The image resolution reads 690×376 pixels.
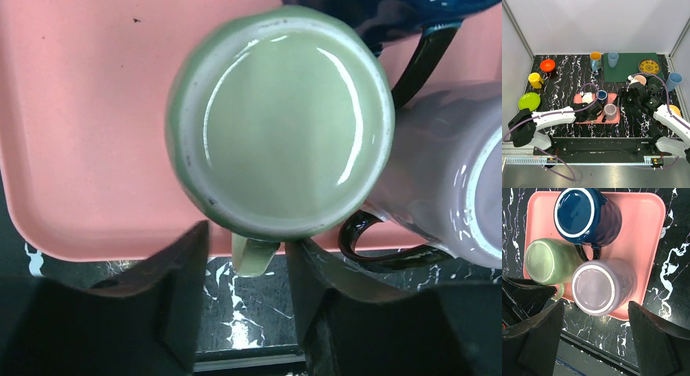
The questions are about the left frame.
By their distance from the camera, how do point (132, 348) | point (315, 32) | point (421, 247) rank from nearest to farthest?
point (132, 348) < point (315, 32) < point (421, 247)

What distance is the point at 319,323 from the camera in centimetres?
7.7

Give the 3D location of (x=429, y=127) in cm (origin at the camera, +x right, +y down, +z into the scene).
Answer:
(7.9, -2.8, 13.5)

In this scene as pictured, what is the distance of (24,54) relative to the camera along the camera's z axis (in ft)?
0.509

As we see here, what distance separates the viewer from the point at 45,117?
0.540ft

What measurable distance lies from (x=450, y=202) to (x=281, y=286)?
0.430 ft

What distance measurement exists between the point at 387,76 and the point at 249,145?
0.448 ft

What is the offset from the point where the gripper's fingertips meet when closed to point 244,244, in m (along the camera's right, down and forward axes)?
(-0.001, 0.003, -0.020)

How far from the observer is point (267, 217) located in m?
0.105

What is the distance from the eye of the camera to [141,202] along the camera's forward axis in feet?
0.607

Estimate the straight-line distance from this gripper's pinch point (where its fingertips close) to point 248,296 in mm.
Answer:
89

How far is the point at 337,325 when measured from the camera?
6.3cm

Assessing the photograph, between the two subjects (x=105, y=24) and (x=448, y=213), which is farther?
(x=105, y=24)

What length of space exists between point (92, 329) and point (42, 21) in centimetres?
17.3

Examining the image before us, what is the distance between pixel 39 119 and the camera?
0.164m

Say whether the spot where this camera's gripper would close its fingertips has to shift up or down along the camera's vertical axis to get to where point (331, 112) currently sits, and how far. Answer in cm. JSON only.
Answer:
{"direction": "up", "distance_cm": 4.5}

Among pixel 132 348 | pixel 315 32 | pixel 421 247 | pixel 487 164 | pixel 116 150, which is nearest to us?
pixel 132 348

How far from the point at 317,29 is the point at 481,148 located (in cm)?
7.8

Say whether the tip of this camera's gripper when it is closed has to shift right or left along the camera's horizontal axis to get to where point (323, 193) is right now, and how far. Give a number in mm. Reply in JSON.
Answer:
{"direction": "right", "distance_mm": 27}

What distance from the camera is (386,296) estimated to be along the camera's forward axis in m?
0.063

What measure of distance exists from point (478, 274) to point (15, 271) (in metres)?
0.338

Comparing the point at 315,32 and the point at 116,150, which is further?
the point at 116,150

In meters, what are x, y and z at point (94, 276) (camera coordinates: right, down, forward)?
(-0.102, 0.056, 0.197)

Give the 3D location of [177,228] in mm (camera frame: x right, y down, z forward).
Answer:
(-47, 24, 193)

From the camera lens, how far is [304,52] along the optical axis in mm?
93

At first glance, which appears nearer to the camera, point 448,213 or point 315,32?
point 315,32
